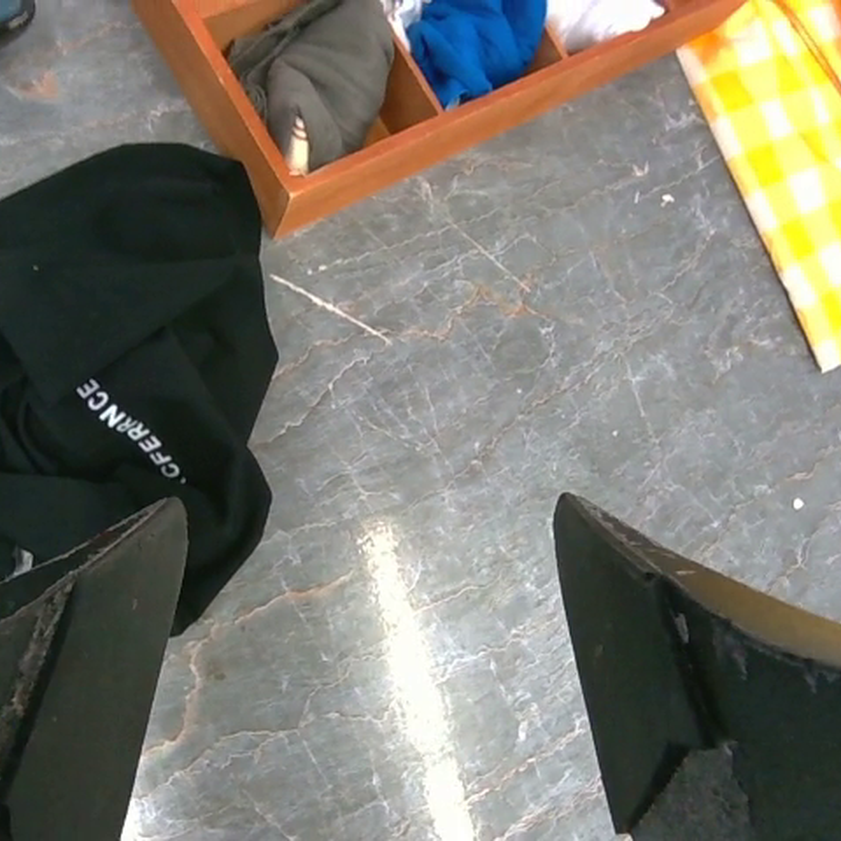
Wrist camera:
Question: What is the projected distance from the fingertips to the blue cloth located at x=468, y=44 along the approach direction? No need to be exact. Write numbers in words.
Answer: Twenty-seven centimetres

Question: What lateral correction lines the TCP up with the blue cloth located at x=468, y=44? No need to be exact. Write numbers in words.
Answer: Right: five centimetres

